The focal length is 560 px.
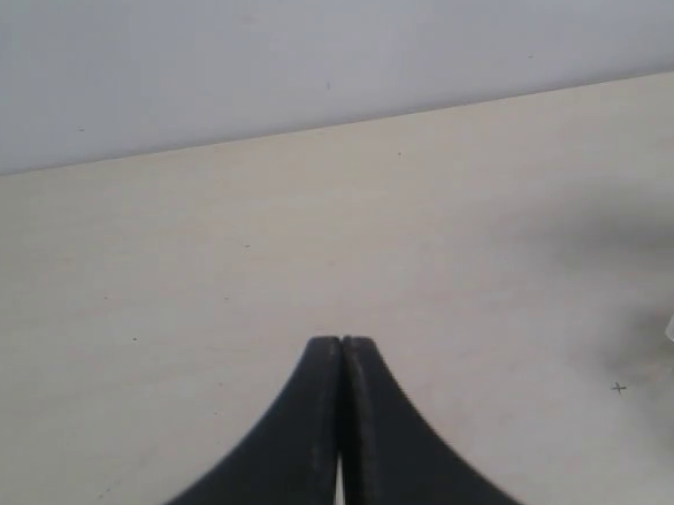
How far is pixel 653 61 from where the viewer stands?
71.8 cm

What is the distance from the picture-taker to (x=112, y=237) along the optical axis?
1.643ft

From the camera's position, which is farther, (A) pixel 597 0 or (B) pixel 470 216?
(A) pixel 597 0

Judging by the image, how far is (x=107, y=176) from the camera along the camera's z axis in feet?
1.879

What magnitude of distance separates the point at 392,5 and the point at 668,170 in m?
0.319

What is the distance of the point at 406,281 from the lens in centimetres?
44.9

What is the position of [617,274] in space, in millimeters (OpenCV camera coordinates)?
(221, 17, 450)

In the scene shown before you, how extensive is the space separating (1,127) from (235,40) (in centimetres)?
24.2

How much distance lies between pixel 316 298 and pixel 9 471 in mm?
221

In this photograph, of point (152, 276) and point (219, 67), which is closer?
point (152, 276)

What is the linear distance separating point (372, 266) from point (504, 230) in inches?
4.89

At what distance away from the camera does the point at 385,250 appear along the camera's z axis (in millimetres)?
477

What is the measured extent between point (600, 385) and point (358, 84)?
40.0 cm

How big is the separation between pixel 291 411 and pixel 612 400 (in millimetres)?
341

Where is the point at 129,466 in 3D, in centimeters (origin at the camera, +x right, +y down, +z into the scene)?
(-12.2, 12.5, 34.3)

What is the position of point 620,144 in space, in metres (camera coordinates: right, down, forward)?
(0.297, -0.114, 0.592)

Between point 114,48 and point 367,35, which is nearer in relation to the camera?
point 114,48

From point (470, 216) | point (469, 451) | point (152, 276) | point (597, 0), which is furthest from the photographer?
point (597, 0)

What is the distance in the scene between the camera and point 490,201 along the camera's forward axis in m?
0.523

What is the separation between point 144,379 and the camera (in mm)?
388

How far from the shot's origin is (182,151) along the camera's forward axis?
60.6 centimetres

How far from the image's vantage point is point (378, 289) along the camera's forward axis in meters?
0.443

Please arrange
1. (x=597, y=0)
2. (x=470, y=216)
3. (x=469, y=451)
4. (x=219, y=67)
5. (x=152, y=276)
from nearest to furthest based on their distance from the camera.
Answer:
(x=469, y=451) < (x=152, y=276) < (x=470, y=216) < (x=219, y=67) < (x=597, y=0)
